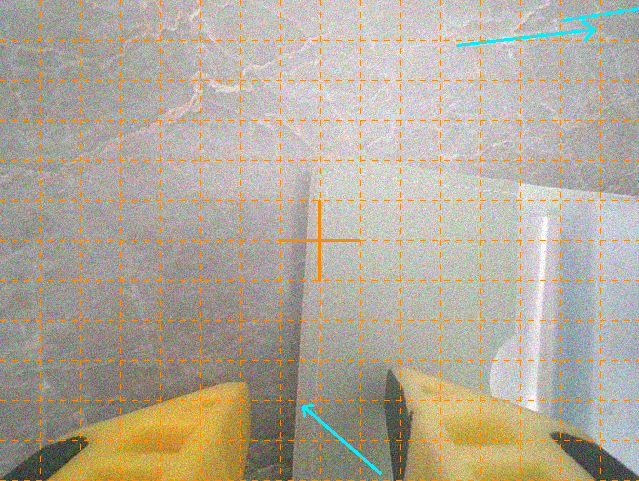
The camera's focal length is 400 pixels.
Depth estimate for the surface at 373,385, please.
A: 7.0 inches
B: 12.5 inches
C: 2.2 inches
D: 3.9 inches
D
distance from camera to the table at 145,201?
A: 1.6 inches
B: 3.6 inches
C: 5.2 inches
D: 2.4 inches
B
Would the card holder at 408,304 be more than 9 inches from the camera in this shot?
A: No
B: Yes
A
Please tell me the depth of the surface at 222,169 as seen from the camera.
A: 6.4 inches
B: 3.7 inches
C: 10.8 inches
B
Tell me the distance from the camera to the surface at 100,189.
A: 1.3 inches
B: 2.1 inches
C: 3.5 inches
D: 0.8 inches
C
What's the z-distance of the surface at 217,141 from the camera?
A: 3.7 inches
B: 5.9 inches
A
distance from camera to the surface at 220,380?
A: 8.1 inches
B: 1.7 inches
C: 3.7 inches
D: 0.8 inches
C
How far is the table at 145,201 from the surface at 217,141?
0.9 inches.
